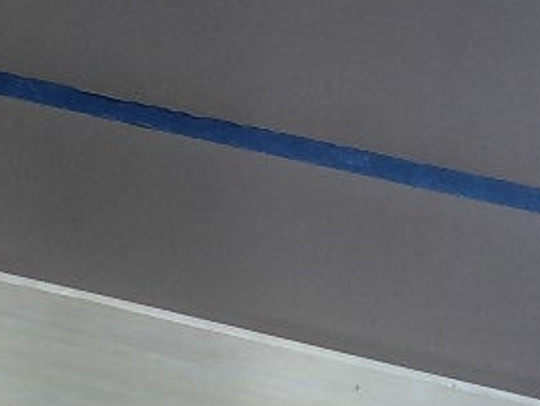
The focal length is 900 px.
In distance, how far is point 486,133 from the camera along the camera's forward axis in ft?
1.243

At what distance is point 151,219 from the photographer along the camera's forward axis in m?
0.382

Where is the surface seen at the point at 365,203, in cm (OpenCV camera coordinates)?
(3.9, 0.1, 38.0)

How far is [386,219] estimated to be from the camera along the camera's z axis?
380 mm

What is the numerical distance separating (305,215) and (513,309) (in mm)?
94

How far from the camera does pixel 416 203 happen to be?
0.380 metres

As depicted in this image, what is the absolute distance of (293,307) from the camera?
382 millimetres

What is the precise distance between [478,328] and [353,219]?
6.9cm

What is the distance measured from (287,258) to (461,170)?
8.0 cm

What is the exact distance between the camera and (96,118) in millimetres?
382

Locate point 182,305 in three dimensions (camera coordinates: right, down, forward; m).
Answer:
(-0.038, 0.044, 0.383)

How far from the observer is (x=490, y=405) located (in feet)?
1.204

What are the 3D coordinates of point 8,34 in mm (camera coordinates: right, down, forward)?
(-112, -72, 382)

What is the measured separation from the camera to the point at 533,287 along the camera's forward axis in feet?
1.246

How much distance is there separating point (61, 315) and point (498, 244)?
183mm

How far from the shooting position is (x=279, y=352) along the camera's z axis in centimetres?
36.8

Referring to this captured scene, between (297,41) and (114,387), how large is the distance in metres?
0.163

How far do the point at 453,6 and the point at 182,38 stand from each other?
0.366ft
